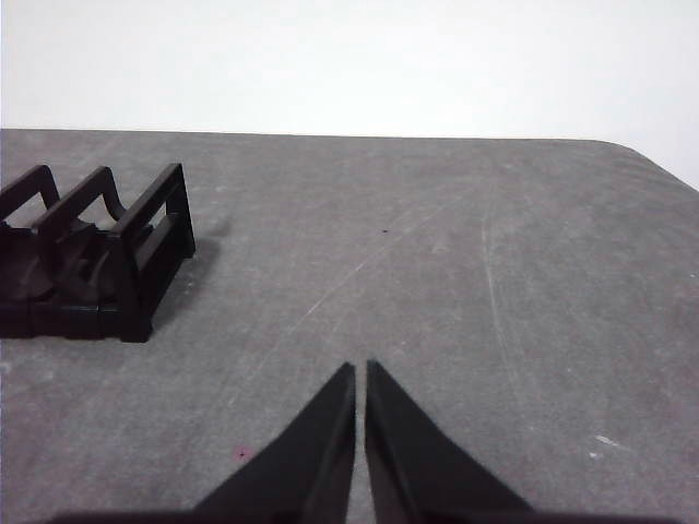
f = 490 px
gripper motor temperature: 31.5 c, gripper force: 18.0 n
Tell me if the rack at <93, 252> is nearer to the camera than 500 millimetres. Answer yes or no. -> yes
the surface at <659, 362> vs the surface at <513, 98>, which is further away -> The surface at <513, 98> lies farther out.
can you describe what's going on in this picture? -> a black slotted rack sits at the left on a mottled grey surface, partly cut off by the edge of the photo. the rest of the surface is mostly bare, with some pale scratches and a small pinkish spot, and there's a plain white background behind it. two dark gripper fingers poke in from the bottom.
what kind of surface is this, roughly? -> it's a flat, mottled grey surface with some light scratches on it.
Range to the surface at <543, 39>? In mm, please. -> Looks like 641 millimetres.
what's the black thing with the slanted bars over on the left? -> it looks like a rack with slots, maybe a dish rack.
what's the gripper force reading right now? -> the gripper force is 18.0 n.
